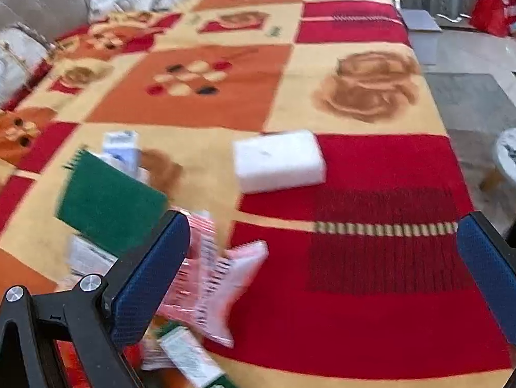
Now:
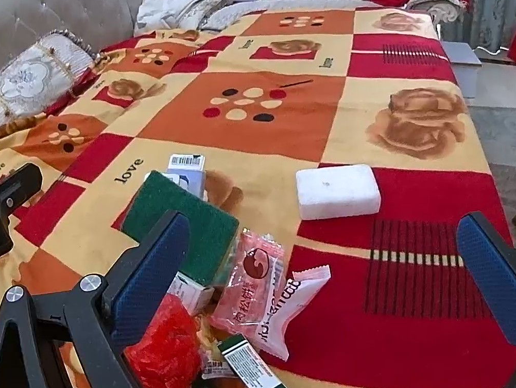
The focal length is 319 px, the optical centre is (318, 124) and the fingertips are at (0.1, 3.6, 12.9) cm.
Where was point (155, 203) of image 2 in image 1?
[85, 184]
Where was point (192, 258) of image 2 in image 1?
[119, 239]
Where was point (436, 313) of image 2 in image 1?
[390, 289]
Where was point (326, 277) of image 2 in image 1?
[263, 254]
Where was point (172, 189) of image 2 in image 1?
[103, 169]
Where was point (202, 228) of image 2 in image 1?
[132, 208]
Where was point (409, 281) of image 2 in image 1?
[359, 254]
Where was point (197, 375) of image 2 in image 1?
[140, 366]
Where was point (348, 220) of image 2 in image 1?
[291, 191]
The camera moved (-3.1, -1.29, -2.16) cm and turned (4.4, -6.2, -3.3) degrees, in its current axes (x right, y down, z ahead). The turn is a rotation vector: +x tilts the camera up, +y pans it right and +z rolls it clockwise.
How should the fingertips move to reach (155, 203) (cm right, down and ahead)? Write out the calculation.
Same point in image 1: (85, 184)
Lens distortion: too large to triangulate
Estimated depth ≈ 25.1 cm
Right of the camera ≈ -14.5 cm
Down from the camera ≈ 7.0 cm
Offset = (right, down, depth) - fingertips = (-14.5, 7.0, 25.1) - (0.1, 3.6, 12.9) = (-14.6, 3.4, 12.2) cm
Would the fingertips close on that exact spot? no
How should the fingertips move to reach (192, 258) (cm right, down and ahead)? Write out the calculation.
Same point in image 1: (119, 239)
Lens distortion: too large to triangulate
Estimated depth ≈ 23.8 cm
Right of the camera ≈ -10.7 cm
Down from the camera ≈ 11.4 cm
Offset = (right, down, depth) - fingertips = (-10.7, 11.4, 23.8) - (0.1, 3.6, 12.9) = (-10.8, 7.8, 10.9) cm
Would the fingertips close on that exact spot? no
